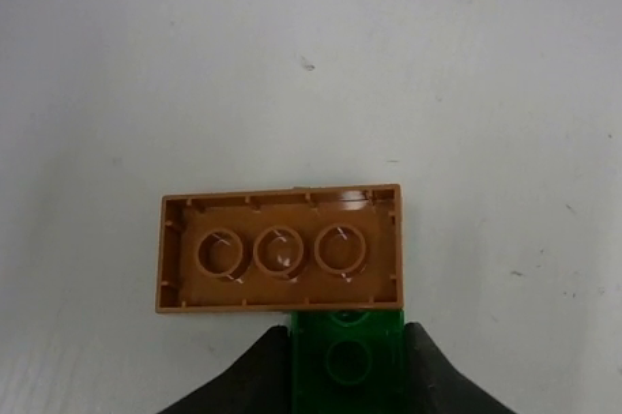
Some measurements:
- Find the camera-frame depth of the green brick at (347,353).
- roughly 5.6 inches
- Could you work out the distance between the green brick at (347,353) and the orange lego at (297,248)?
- roughly 1.2 inches
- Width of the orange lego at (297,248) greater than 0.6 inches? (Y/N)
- Y
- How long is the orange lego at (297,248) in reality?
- roughly 2.5 inches
